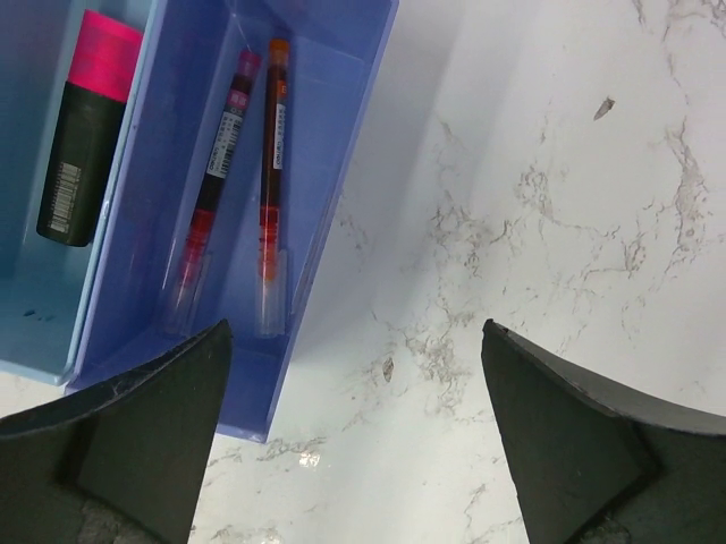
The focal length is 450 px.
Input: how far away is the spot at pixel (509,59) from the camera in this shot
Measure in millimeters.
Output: 219 mm.
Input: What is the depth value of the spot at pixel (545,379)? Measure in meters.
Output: 0.099 m.
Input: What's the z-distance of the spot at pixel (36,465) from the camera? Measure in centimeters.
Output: 6.1 cm.
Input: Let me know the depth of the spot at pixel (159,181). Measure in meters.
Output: 0.187 m.
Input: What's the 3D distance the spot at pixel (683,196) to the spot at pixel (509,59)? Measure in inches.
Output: 4.6 in.
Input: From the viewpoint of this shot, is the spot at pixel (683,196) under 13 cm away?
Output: No.
